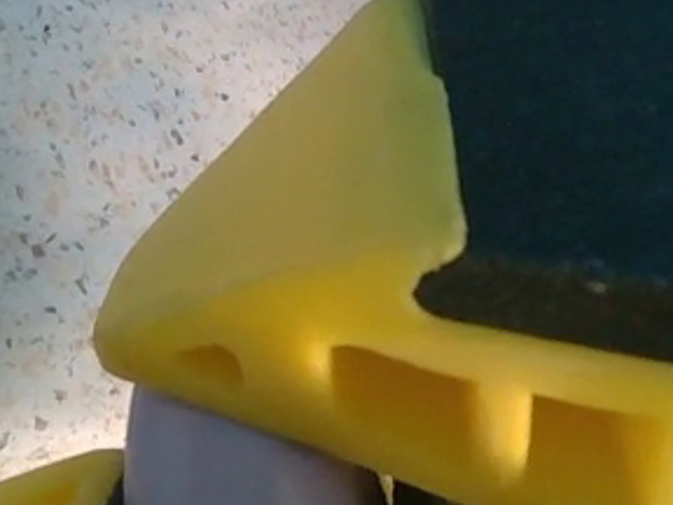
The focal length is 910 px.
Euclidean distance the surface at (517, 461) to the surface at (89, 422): 13.1 cm.
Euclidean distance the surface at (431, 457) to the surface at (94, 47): 16.2 cm.
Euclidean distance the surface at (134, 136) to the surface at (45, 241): 4.2 cm.
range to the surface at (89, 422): 17.8 cm.
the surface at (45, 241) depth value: 17.8 cm.
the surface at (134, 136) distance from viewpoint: 20.9 cm.
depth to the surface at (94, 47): 20.3 cm.
